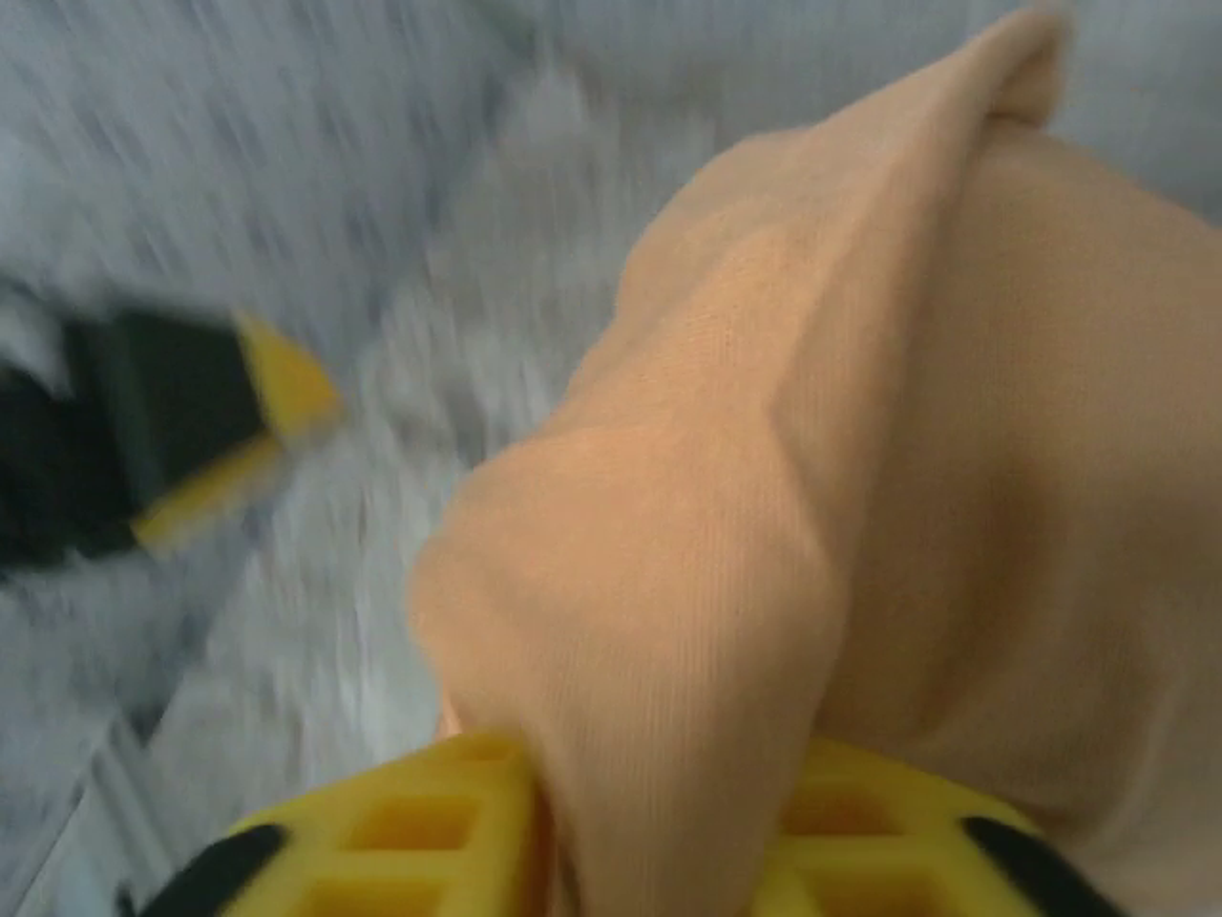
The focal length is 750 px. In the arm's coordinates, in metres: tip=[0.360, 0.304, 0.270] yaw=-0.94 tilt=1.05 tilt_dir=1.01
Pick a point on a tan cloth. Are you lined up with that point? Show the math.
Tan cloth: pixel (766, 476)
Spot straight below the gripper: (622, 741)
Offset right in the picture: about 0.030 m
Offset up in the picture: about 0.020 m
Picture right, in the arm's axes = (cos(yaw), sin(yaw)) = (cos(-0.94), sin(-0.94)) = (0.590, -0.808)
Picture up, in the arm's axes = (-sin(yaw), cos(yaw)) = (0.808, 0.590)
Move = offset right * picture right + offset up * picture up = 0.030 * (0.590, -0.808) + 0.020 * (0.808, 0.590) = (0.034, -0.012) m
New position = tip + move = (0.360, 0.304) + (0.034, -0.012) = (0.394, 0.292) m
Distance to move = sqrt(0.034^2 + (-0.012)^2) = 0.036 m
Lined up (within 0.02 m)? 0.036 >= 0.02, so no
